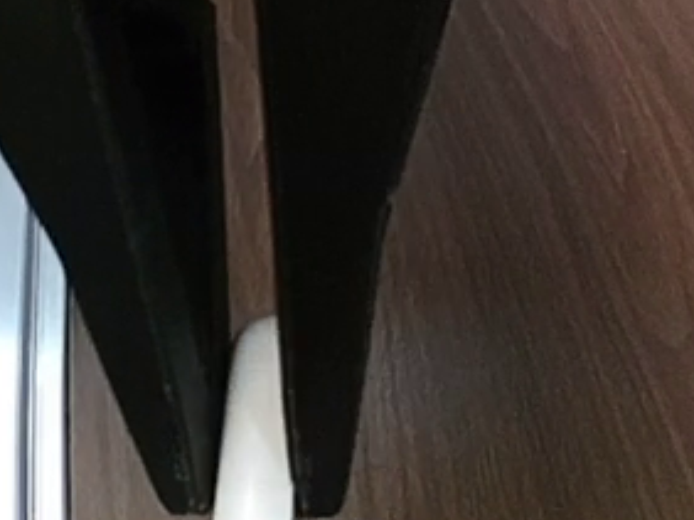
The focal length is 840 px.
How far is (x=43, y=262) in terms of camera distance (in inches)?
13.51

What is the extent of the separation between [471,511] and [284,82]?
10.83 inches

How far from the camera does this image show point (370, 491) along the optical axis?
31.3cm

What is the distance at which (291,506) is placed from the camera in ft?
0.285

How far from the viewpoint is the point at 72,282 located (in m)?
0.077

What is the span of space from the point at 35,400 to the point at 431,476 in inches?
6.24

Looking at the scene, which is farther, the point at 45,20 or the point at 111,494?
the point at 111,494

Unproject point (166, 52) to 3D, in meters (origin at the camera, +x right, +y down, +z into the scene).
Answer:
(-0.023, -0.027, 0.104)

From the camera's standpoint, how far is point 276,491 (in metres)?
0.085

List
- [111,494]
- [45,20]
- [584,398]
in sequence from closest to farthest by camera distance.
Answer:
[45,20] → [111,494] → [584,398]

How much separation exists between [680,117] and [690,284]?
11.1cm

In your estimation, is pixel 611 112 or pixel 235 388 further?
pixel 611 112

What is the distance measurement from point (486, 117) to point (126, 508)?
0.853 ft

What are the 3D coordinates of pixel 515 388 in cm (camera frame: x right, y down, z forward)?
(7.1, 5.3, 34.4)

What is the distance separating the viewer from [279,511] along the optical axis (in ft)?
0.276

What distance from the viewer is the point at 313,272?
76 millimetres

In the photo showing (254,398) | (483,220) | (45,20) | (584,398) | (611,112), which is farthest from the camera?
(611,112)

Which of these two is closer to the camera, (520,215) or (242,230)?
(242,230)

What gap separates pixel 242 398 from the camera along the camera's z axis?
0.305ft

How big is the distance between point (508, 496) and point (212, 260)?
249 millimetres

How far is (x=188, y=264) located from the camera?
9.9 centimetres

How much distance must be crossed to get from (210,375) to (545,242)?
0.313m

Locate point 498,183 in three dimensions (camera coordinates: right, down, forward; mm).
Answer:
(74, -36, 401)
